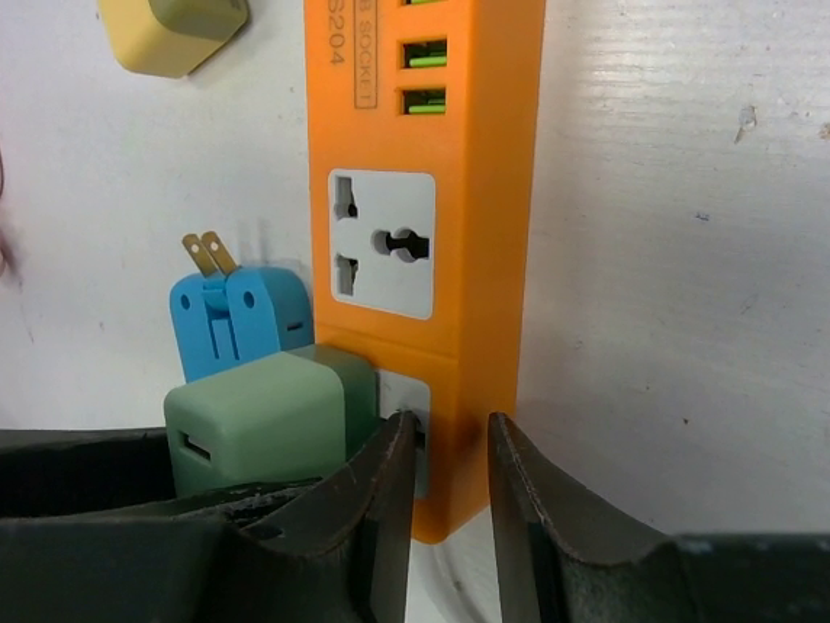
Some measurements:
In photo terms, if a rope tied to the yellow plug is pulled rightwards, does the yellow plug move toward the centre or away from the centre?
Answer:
toward the centre
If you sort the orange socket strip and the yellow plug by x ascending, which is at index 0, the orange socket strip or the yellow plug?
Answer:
the yellow plug
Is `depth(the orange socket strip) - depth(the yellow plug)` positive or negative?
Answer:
negative
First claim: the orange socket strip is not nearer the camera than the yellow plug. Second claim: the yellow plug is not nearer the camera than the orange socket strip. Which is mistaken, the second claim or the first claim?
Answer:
the first claim
